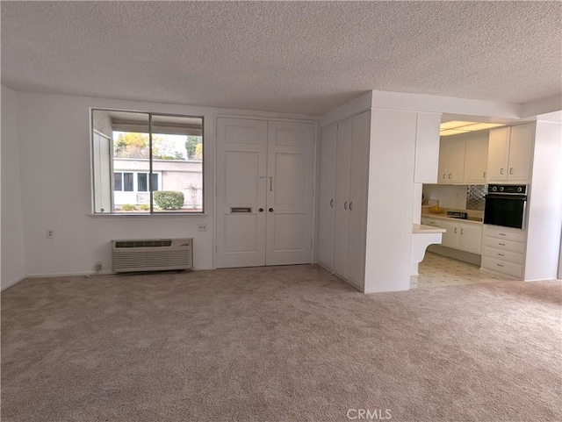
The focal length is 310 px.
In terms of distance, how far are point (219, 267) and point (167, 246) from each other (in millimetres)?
869

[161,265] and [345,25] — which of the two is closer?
[345,25]

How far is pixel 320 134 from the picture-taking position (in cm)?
519

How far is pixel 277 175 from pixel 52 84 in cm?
313

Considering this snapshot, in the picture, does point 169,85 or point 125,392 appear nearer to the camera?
point 125,392

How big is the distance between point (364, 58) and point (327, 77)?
58 cm

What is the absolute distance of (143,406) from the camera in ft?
6.06

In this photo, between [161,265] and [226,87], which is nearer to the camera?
[226,87]

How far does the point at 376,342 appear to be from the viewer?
265 centimetres

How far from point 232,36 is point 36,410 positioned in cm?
276

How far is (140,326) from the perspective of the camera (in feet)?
9.44

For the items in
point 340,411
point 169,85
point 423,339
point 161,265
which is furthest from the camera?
point 161,265

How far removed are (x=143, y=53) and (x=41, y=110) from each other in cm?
245

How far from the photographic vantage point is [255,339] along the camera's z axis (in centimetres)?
266

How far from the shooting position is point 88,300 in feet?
11.5

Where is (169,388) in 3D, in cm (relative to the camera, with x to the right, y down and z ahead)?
(-73, 115, 202)

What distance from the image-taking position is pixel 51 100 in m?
4.15

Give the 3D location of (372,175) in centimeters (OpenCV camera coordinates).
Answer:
(113, -44, 380)

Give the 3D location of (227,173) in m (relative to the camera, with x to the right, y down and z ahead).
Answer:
(-0.83, -0.59, 4.86)

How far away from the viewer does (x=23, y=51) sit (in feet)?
8.92

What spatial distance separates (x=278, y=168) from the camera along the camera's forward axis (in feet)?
16.6

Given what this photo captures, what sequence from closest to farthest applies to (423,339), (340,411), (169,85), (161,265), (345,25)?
(340,411)
(345,25)
(423,339)
(169,85)
(161,265)

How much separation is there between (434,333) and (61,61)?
433 cm
